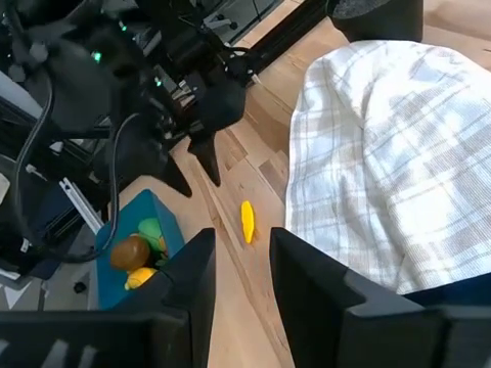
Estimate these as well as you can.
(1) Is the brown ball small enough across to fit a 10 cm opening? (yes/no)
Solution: yes
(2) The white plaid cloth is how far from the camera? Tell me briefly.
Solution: Somewhere near 33.0 cm.
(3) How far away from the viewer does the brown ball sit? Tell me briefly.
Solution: Looks like 47.7 cm.
